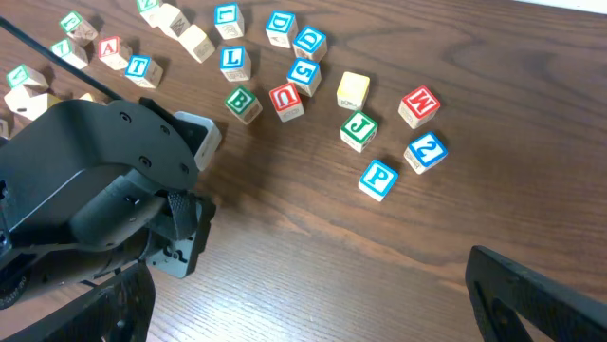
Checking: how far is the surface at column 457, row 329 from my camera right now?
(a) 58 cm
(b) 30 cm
b
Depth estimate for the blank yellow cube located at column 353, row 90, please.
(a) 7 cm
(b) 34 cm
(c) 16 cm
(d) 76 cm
b
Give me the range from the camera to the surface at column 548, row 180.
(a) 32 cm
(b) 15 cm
a
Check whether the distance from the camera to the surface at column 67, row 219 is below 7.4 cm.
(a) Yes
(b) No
b
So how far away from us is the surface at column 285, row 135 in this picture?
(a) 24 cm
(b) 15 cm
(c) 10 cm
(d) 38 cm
d
